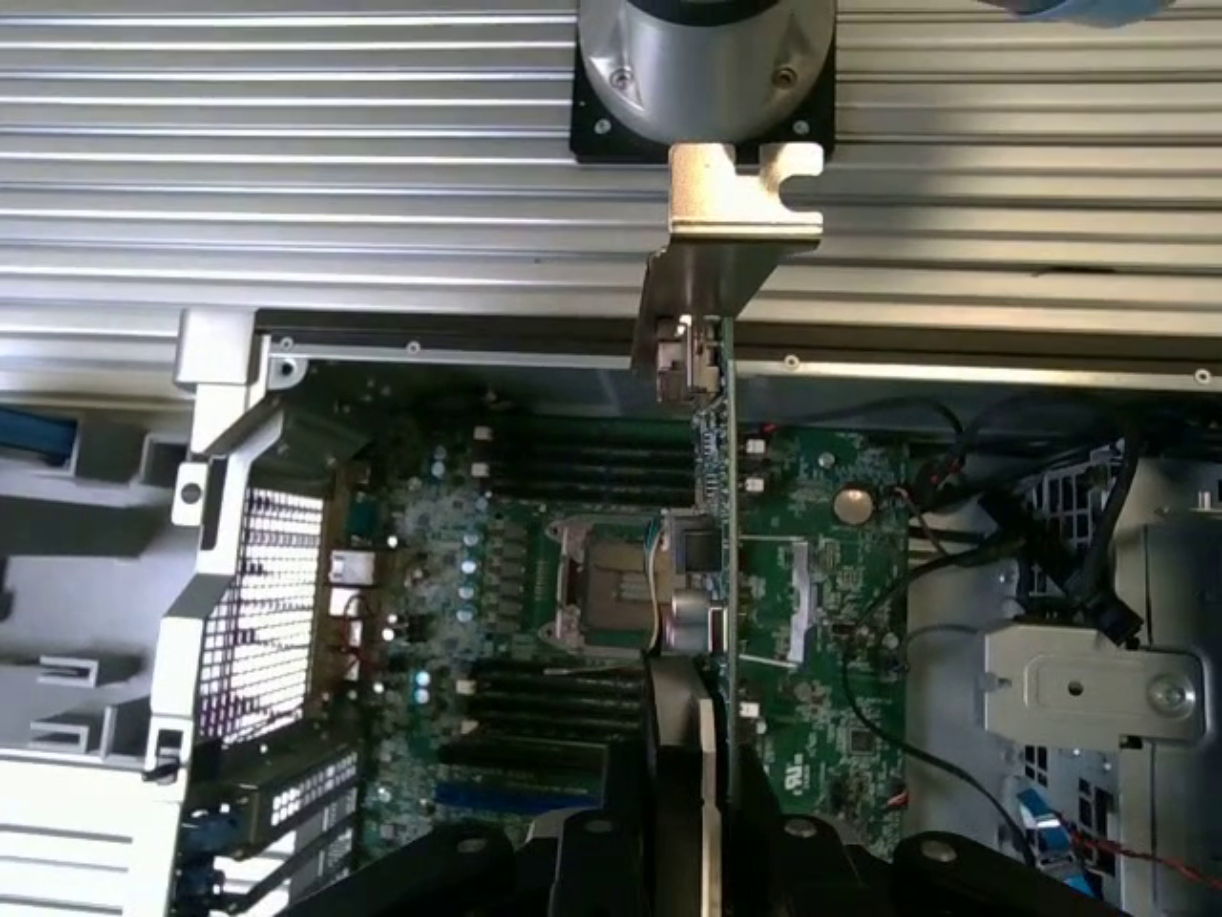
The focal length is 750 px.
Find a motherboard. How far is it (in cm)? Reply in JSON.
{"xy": [531, 539], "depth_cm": 41.6}
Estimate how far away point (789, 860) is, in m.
0.092
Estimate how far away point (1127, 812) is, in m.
0.300
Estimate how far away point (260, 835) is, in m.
0.306
